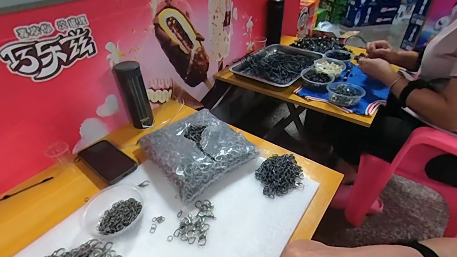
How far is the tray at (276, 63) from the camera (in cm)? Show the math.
Edge pixels: (229, 69), (322, 54)
Real span: about 40.4 cm
Span in the image = sqrt((322 - 229)^2 + (69 - 54)^2) = 94 px
Focal length: about 240 px
Distance = focal length * real span / span in the image = 240 * 40.4 / 94 = 103.1 cm
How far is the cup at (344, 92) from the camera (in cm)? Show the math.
Edge pixels: (326, 89), (365, 93)
Real span: about 12.6 cm
Span in the image = sqrt((365 - 326)^2 + (93 - 89)^2) = 39 px
Distance = focal length * real span / span in the image = 240 * 12.6 / 39 = 77.5 cm
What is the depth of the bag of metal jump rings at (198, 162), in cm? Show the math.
Edge pixels: (180, 199), (256, 146)
Real span: about 23.6 cm
Span in the image = sqrt((256 - 180)^2 + (199 - 146)^2) = 93 px
Distance = focal length * real span / span in the image = 240 * 23.6 / 93 = 60.9 cm
